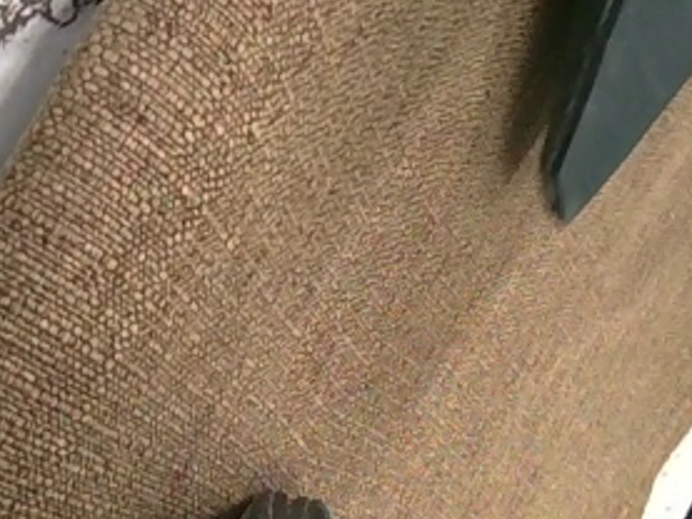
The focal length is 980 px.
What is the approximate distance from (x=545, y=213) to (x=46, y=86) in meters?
0.11

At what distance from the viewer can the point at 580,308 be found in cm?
21.7

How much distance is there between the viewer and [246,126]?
0.12 m

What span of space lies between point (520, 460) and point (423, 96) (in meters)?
0.10

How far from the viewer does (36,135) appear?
0.10 metres

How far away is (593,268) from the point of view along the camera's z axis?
215mm

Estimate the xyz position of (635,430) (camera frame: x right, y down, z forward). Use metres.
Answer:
(0.080, 0.047, 0.268)

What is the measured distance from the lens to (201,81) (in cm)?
11.3

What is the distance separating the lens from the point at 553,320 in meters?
0.21

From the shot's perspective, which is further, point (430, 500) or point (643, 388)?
point (643, 388)

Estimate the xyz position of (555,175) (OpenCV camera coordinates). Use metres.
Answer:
(0.035, -0.013, 0.167)

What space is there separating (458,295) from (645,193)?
0.236 ft

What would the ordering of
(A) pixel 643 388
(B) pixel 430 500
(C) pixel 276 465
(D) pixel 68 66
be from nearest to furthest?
(D) pixel 68 66 < (C) pixel 276 465 < (B) pixel 430 500 < (A) pixel 643 388

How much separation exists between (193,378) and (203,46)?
41 mm

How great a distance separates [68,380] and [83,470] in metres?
0.01

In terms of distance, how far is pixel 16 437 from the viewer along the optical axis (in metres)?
0.10

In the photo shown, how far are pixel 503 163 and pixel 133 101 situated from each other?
0.08m

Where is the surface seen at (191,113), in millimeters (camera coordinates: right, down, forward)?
(-17, -16, 112)

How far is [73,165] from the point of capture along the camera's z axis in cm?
10.2

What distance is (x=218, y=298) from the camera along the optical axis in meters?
0.12

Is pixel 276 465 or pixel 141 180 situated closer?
pixel 141 180

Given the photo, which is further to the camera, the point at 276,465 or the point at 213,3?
the point at 276,465

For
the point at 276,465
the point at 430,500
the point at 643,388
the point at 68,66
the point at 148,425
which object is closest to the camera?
the point at 68,66
